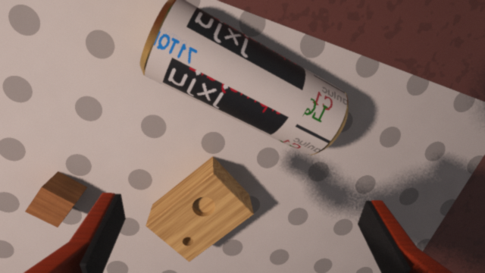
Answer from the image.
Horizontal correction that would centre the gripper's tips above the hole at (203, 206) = 6.0 centimetres
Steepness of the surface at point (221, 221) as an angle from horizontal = 0 degrees
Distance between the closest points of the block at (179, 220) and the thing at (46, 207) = 5.4 centimetres
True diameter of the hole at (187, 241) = 0.9 centimetres
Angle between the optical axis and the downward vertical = 21 degrees
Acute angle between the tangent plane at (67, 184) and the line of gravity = 0 degrees
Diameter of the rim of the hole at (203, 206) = 1.8 centimetres
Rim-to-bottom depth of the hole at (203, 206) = 0.6 centimetres
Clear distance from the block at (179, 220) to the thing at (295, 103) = 4.3 centimetres
